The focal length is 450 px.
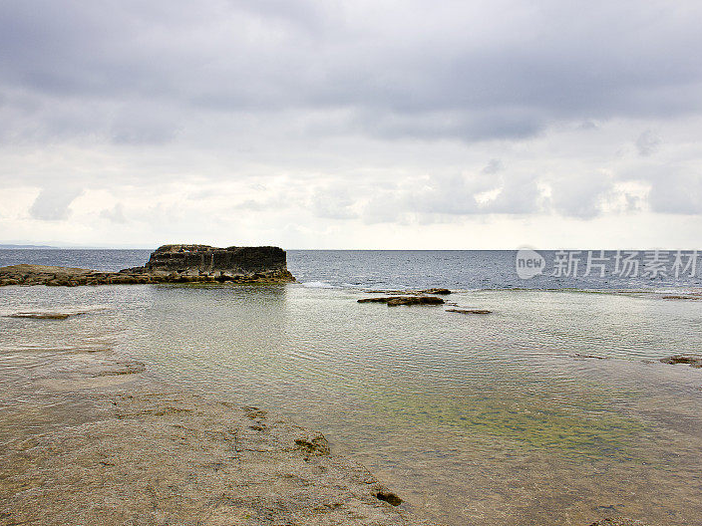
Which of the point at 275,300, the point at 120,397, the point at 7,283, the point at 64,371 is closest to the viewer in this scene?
the point at 120,397

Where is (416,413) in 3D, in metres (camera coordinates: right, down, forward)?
(1.35, 3.15, 9.41)

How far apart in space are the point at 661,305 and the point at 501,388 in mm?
28713

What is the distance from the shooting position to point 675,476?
22.5ft

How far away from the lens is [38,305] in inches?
1127

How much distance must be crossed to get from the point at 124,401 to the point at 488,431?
23.7 feet

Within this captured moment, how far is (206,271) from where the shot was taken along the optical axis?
56.8 meters

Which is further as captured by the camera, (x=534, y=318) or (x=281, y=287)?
(x=281, y=287)

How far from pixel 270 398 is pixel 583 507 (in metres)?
6.35

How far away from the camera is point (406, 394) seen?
35.2ft

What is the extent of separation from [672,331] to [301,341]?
57.8ft

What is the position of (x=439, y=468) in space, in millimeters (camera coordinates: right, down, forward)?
(1333, 3131, 6868)

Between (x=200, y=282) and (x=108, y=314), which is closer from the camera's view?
(x=108, y=314)

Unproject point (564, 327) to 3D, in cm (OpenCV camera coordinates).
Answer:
(1072, 325, 2292)

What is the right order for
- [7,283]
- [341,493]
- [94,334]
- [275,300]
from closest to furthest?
[341,493], [94,334], [275,300], [7,283]

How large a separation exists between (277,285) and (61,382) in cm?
4092

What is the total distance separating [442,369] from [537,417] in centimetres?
429

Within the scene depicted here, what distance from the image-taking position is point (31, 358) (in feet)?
43.3

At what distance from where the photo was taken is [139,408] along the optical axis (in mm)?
8629

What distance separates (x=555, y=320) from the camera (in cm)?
2560

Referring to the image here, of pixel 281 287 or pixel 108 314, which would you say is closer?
pixel 108 314

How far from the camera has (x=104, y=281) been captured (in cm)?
4871

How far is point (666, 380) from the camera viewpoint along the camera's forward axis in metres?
12.7
